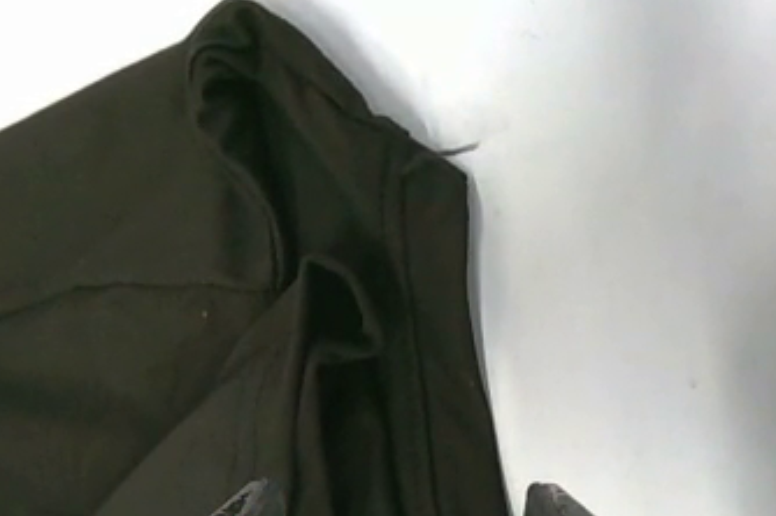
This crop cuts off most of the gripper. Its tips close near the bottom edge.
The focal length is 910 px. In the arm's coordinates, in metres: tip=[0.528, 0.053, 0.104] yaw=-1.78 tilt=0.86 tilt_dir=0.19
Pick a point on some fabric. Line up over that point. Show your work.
Fabric: pixel (180, 289)
Where the gripper would land: (546, 427)
Gap right in the picture: about -0.095 m
Gap up in the picture: about 0.035 m
Picture right, in the arm's axes = (cos(yaw), sin(yaw)) = (cos(-1.78), sin(-1.78)) = (-0.208, -0.978)
Picture up, in the arm's axes = (-sin(yaw), cos(yaw)) = (0.978, -0.208)
Move = gap right * picture right + gap up * picture up = -0.095 * (-0.208, -0.978) + 0.035 * (0.978, -0.208) = (0.054, 0.086) m
Goal = tip + move = (0.528, 0.053) + (0.054, 0.086) = (0.582, 0.139) m
Distance to move = sqrt(0.054^2 + 0.086^2) = 0.102 m
Lined up before moving (within 0.02 m)? 0.102 >= 0.02, so no
